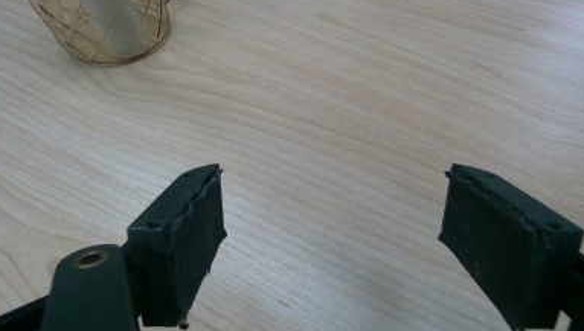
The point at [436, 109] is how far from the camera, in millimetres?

Around 193 mm.

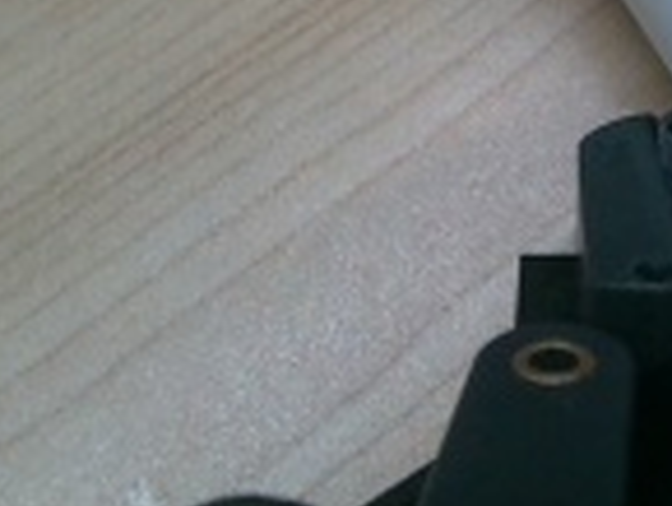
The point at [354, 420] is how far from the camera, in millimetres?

Around 113 mm.

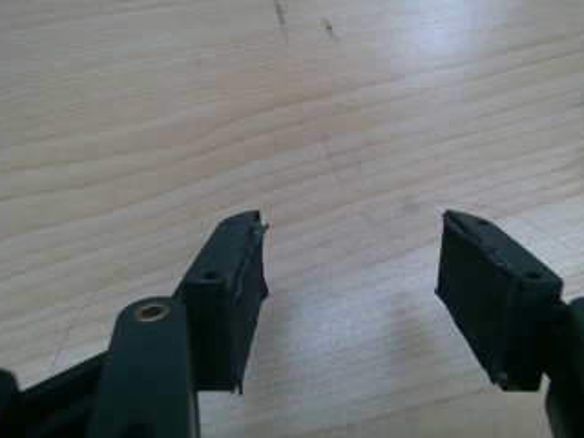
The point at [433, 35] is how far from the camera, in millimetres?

Around 183 mm.

